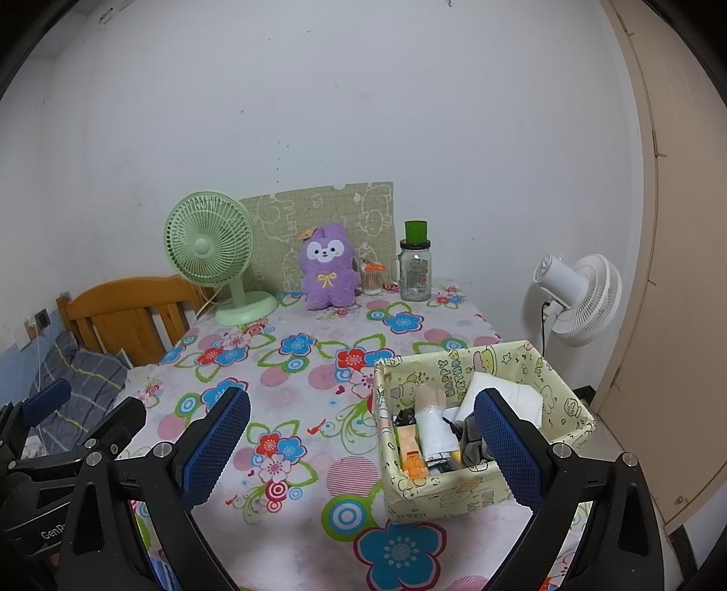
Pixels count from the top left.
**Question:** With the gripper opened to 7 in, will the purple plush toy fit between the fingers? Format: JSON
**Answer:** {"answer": true}

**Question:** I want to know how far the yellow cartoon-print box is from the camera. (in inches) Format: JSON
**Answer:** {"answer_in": 6.9}

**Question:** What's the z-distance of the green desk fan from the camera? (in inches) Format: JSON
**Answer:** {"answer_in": 19.3}

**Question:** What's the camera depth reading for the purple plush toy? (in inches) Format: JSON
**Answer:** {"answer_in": 25.4}

